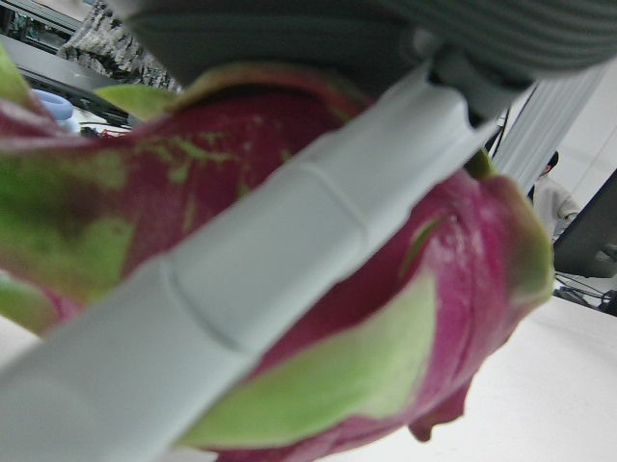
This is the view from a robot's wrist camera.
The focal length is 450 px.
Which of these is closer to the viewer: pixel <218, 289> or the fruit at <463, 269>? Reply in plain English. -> Comparing pixel <218, 289> and the fruit at <463, 269>, the smaller distance from the camera belongs to pixel <218, 289>.
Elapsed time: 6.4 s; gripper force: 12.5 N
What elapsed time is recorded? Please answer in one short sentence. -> The recorded elapsed time is 6.4 s.
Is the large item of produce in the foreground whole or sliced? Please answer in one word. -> Whole
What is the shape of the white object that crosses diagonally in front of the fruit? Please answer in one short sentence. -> It is a long, straight bar with shallow grooves across it.
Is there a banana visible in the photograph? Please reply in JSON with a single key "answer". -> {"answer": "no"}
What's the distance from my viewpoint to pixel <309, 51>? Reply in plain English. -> In camera coordinates, pixel <309, 51> has a depth of 83 mm.
